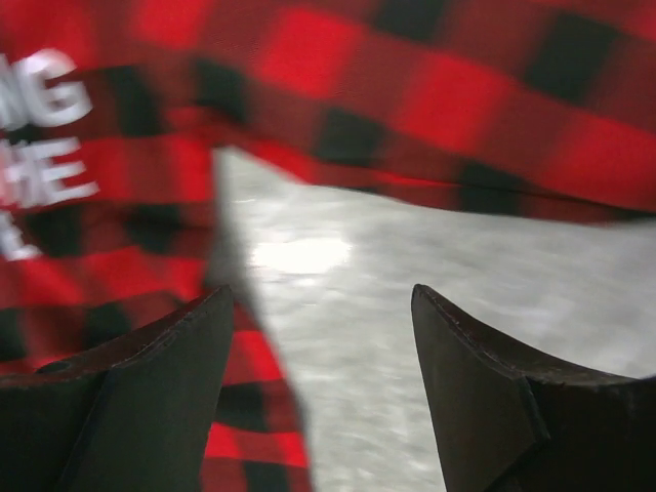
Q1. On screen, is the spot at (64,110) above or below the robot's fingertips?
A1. above

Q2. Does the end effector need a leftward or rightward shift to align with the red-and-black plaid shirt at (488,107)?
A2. right

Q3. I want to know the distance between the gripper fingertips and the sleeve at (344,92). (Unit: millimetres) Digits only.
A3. 98

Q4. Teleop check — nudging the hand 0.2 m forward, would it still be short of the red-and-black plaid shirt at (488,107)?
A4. no

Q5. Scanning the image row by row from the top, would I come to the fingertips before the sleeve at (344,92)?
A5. no

